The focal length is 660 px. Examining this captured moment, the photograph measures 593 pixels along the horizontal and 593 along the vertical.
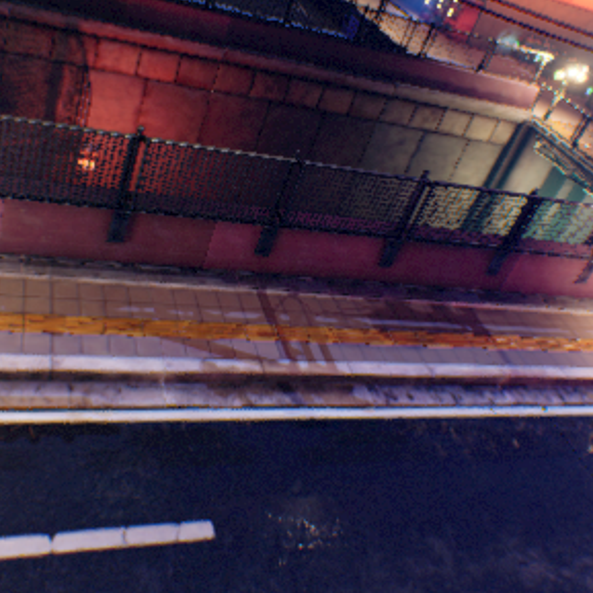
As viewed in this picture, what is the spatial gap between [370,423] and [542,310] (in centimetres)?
540

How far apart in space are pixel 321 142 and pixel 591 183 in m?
9.14

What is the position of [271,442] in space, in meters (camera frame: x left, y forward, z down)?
(0.33, 8.58, 1.74)

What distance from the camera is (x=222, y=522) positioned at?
7519mm

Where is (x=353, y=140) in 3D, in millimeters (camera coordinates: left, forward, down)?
(-1986, 22420, -5539)

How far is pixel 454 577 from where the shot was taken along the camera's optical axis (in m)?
8.05

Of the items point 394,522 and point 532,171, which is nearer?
point 394,522

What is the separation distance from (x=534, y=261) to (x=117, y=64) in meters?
12.6

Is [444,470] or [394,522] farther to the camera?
[444,470]

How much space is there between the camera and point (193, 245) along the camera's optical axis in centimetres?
1001

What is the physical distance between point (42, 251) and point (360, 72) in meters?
14.6

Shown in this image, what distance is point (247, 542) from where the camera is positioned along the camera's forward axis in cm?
745

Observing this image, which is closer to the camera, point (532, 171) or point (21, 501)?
point (21, 501)

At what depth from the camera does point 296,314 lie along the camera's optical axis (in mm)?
10346

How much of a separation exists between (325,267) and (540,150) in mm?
16431

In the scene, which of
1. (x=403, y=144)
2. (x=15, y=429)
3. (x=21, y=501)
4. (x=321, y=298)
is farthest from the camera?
(x=403, y=144)

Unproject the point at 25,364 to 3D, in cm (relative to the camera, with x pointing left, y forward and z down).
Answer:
(322, 786, 75)

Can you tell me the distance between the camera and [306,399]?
934 cm

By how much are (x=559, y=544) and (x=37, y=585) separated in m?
6.21

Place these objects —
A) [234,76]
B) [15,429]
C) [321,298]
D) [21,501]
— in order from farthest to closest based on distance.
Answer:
[234,76]
[321,298]
[15,429]
[21,501]

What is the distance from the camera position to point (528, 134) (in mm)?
24027

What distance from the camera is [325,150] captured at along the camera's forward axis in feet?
73.4

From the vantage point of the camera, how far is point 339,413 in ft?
30.7
